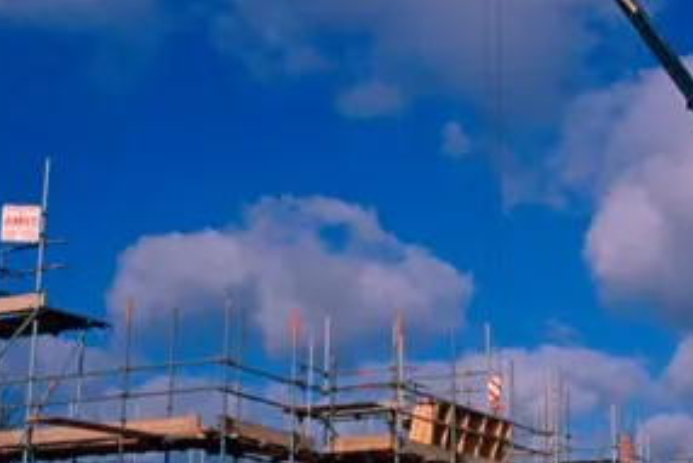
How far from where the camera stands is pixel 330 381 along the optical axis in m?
24.3

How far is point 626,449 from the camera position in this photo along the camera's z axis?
29827 mm

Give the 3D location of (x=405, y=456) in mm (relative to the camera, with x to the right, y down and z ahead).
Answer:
(1071, 4079, 23712)

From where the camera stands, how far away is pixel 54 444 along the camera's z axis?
76.4ft

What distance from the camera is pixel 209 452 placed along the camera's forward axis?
73.3 ft

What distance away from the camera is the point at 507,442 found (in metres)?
26.6

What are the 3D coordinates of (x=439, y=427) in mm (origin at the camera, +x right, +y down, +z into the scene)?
(1758, 3715, 24742)

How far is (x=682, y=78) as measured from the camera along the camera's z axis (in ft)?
103

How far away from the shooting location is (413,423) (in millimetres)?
24373

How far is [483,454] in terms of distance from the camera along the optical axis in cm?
2601

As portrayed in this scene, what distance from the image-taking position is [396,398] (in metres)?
23.6
